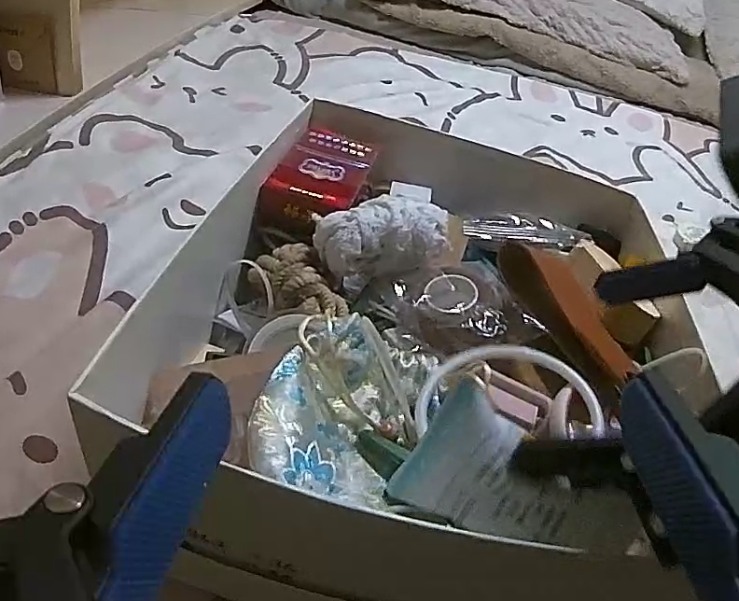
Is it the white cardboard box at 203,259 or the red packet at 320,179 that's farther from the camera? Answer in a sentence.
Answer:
Depth comparison of the white cardboard box at 203,259 and the red packet at 320,179: the farther is the red packet.
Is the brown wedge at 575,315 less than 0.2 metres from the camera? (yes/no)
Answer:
no
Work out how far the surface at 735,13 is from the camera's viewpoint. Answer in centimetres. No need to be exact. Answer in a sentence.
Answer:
Seen from the camera, the surface at 735,13 lies at a depth of 101 centimetres.
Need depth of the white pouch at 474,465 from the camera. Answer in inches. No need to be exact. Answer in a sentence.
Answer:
From the viewpoint of this photo, the white pouch at 474,465 is 8 inches away.
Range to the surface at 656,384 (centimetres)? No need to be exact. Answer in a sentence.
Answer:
The camera sees the surface at 656,384 at a depth of 10 centimetres.
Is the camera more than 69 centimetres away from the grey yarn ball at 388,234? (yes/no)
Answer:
no
